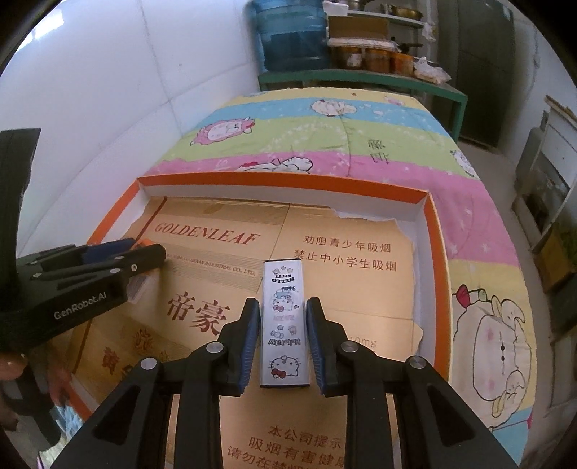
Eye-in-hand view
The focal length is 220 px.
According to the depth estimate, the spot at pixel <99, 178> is 226 mm from the camera.
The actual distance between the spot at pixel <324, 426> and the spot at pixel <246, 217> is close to 164 mm.
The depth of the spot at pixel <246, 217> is 186 mm.
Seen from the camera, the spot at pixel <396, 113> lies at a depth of 321 mm.
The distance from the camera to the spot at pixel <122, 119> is 237 mm.
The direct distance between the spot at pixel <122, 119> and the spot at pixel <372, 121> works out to 399 mm.
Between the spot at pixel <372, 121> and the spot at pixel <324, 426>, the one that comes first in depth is the spot at pixel <324, 426>.
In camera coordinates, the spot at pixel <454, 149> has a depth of 236 mm.
